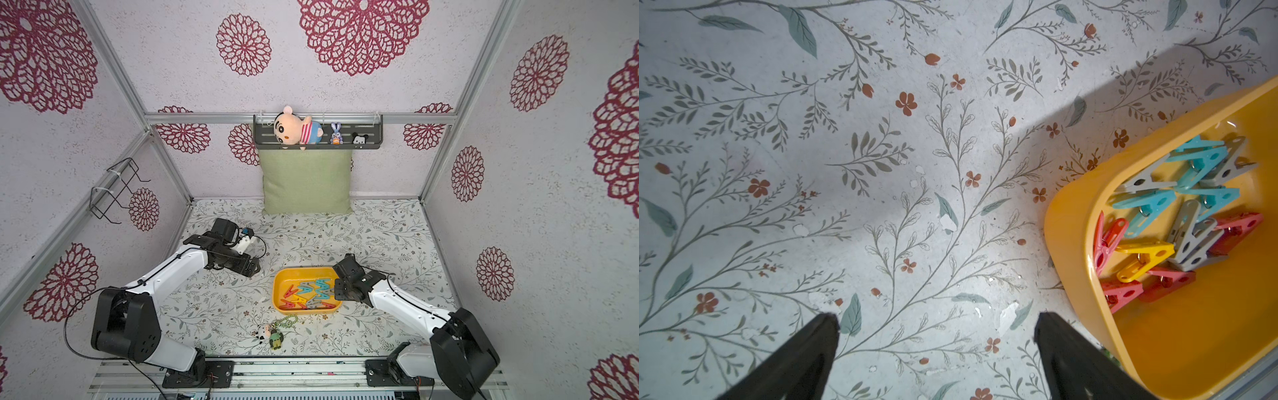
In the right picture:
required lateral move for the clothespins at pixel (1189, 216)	right
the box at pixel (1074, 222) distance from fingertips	10.5 centimeters
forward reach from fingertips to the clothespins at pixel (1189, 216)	10.7 centimeters
